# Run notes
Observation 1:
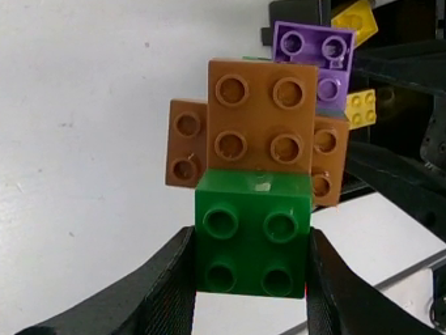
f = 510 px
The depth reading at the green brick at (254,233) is 0.136 m.
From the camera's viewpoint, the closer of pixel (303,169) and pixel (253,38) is pixel (303,169).
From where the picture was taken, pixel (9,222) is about 0.347 m away.
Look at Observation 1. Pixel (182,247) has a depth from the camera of 0.129 m.
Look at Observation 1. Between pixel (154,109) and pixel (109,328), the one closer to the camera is pixel (109,328).
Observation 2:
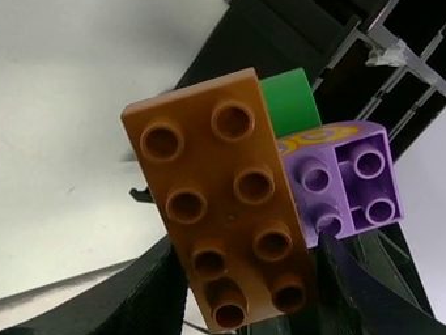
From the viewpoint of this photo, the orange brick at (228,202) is 0.119 m away.
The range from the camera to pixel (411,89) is 0.463 m.
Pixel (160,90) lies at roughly 0.329 m from the camera.
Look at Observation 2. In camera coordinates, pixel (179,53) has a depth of 0.315 m.
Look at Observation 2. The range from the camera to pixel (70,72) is 0.269 m.
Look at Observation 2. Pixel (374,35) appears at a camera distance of 0.270 m.
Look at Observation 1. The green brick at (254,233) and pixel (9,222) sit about 0.258 m from each other.
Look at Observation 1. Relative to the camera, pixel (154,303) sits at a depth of 0.098 m.
